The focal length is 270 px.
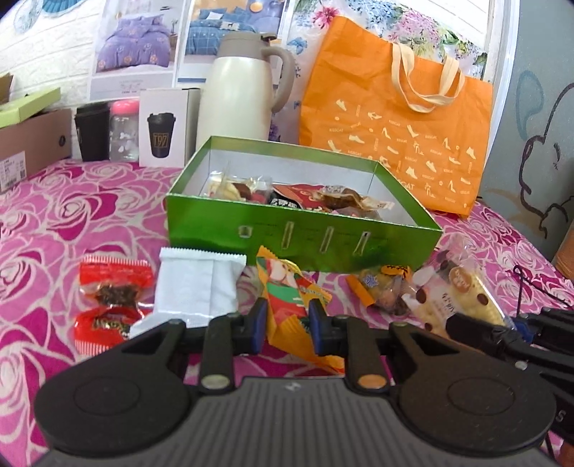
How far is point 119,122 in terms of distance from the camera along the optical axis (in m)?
0.404

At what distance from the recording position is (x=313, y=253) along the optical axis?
0.829 ft

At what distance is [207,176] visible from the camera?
0.393 m

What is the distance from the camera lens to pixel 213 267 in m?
0.206

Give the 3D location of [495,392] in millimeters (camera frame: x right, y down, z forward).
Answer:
(51, 39, 45)

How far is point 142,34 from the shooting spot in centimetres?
35.3

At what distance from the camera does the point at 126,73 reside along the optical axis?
0.391 m

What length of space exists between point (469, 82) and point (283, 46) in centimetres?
38.2

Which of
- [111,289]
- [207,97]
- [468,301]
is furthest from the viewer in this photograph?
[207,97]

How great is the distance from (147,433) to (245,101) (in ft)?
1.424

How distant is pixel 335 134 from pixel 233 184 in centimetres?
23.3

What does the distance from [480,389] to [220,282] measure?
18.1 cm

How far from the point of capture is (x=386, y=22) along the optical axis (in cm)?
38.8

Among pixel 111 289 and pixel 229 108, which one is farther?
pixel 229 108

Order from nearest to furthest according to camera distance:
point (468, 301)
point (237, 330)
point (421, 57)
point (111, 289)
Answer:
point (237, 330) → point (468, 301) → point (111, 289) → point (421, 57)

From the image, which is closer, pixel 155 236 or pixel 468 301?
pixel 468 301

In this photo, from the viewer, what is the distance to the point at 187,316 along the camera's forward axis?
160 millimetres

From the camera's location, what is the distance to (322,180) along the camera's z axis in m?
0.429

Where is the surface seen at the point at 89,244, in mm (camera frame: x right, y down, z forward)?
(-218, 6, 220)

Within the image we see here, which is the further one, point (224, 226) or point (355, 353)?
point (224, 226)

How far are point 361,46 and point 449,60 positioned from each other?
0.563ft

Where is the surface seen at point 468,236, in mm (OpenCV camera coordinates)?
(312, -4, 411)

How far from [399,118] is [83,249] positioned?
1.727 feet
